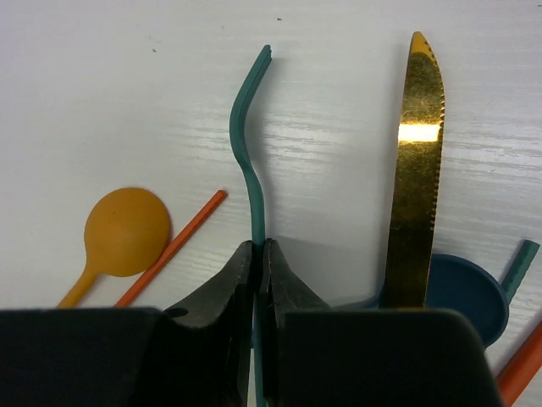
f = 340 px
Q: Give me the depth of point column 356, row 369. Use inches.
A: I'd say 1.2in.
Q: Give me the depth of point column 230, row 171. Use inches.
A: I'd say 6.0in.
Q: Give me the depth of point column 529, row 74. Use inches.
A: I'd say 4.8in.
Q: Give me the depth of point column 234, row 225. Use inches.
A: I'd say 6.1in.
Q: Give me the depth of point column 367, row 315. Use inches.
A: I'd say 1.3in.
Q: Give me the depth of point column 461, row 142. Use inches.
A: I'd say 5.1in.
